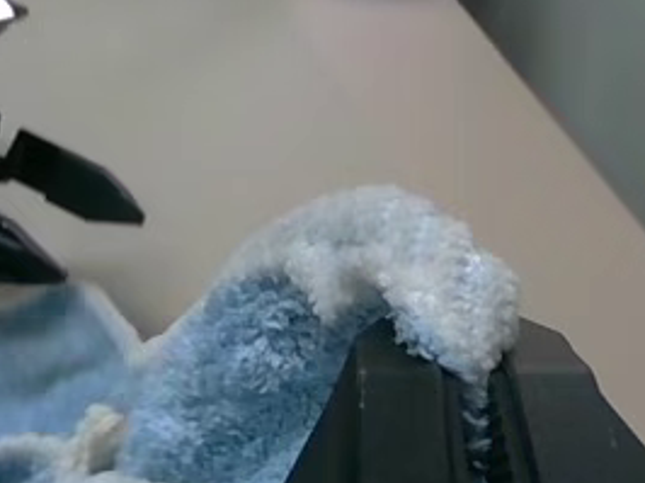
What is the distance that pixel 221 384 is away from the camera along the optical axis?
10.5cm

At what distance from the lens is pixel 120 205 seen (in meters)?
0.45

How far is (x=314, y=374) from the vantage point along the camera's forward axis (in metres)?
0.10

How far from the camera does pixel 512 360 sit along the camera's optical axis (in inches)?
3.15

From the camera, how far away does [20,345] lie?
43.0 cm

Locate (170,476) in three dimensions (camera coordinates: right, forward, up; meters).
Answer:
(-0.017, 0.109, -0.027)

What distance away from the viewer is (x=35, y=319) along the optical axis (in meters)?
0.44

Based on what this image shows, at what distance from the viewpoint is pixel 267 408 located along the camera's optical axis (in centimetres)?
10.5

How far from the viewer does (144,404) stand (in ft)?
0.37

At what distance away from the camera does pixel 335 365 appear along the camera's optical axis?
0.10 metres

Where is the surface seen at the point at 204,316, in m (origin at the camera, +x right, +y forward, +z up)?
(-0.013, 0.109, -0.009)

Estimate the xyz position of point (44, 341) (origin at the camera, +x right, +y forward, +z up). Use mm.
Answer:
(-125, 434, -45)
